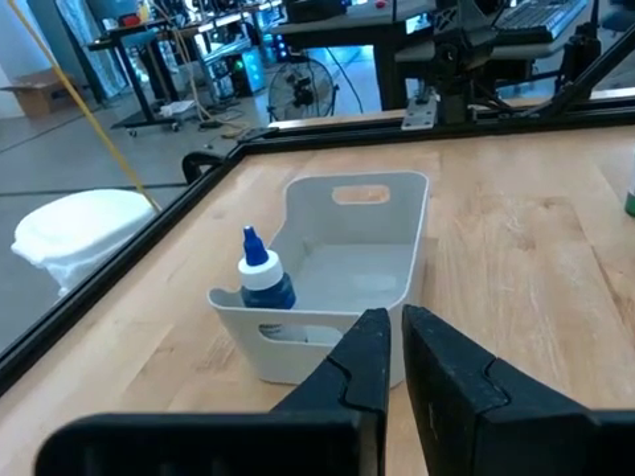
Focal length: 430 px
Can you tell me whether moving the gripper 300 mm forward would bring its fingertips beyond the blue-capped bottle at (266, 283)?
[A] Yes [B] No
[A]
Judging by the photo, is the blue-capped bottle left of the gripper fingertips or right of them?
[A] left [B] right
[A]
